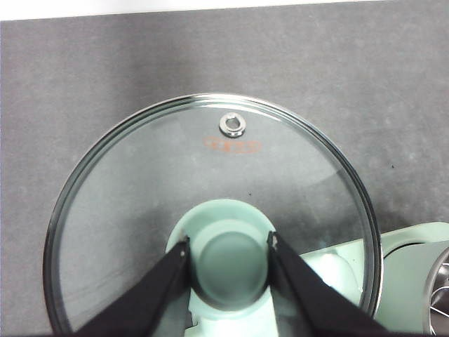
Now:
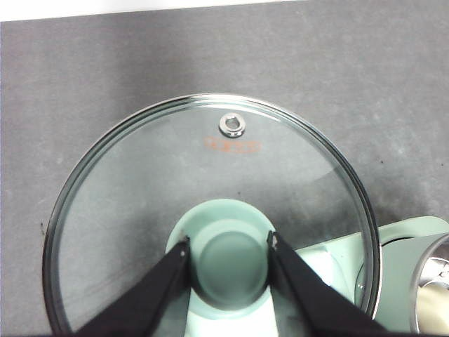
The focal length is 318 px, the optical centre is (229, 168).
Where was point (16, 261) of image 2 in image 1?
[30, 257]
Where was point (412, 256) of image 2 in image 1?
[424, 261]
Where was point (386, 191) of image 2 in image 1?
[396, 196]
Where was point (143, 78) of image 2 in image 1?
[157, 78]
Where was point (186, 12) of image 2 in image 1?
[200, 14]
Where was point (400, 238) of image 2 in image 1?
[410, 243]
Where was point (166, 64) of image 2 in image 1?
[180, 65]
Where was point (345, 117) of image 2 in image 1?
[356, 121]
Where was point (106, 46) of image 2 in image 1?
[122, 46]
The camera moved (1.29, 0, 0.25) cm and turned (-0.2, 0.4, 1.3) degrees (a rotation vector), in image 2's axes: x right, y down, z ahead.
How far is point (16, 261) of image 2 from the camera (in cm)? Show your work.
Match in image 1: (30, 257)
Lens distortion: small
Without the rotation = (30, 257) rotated by (0.2, -0.4, -1.3) degrees = (29, 261)
Disparity in x = 29 − 16 = 13 px
Pixels from centre = 29 − 229 = -200 px
Depth = (focal length × move right − pixels from centre × move ahead) ÷ disparity = (318 × 1.29 − (-200) × 0.25) ÷ 13 = (410.22 − (-50)) ÷ 13 = 460.22 ÷ 13 = 35.4 cm
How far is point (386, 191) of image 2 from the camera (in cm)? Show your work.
Match in image 1: (396, 196)
Lens distortion: small
Without the rotation = (396, 196) rotated by (0.2, -0.4, -1.3) degrees = (394, 191)
Disparity in x = 394 − 386 = 8 px, too small to triangulate
Depth by eye ≈ 45.9 cm
